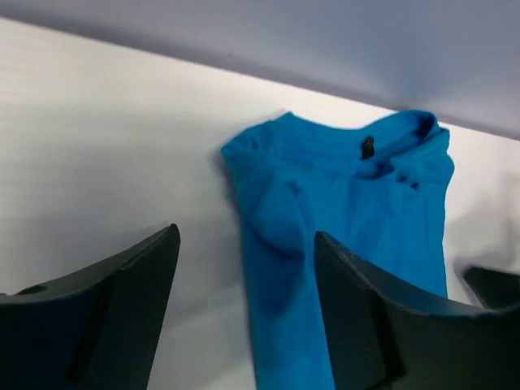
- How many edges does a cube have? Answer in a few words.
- Twelve edges
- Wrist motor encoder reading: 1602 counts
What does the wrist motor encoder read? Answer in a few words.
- 1602 counts
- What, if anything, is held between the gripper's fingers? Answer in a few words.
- Nothing visibly held
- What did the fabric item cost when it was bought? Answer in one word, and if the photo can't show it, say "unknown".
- Unknown
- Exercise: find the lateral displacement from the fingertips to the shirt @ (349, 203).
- right 0.070 meters
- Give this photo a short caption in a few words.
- Blue garment on a pale surface
